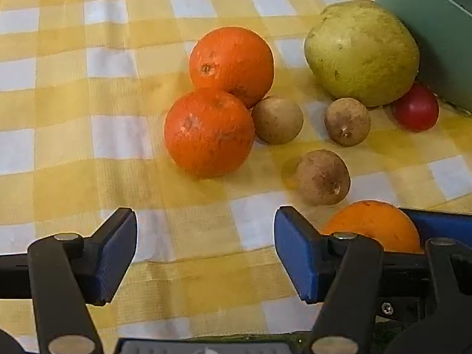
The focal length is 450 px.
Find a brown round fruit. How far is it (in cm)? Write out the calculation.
Location: (347, 117)
Edges: (340, 99), (355, 145)
Apparent size = √((355 - 340)² + (145 - 99)²) = 48 px
Real size ≈ 2.7 cm
Depth = focal length · real size / apparent size = 450 · 2.7 / 48 = 25.3 cm
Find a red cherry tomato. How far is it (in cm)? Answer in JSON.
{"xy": [418, 109], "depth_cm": 25.5}
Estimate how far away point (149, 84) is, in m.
0.264
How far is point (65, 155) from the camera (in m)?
0.223
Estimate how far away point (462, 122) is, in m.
0.276
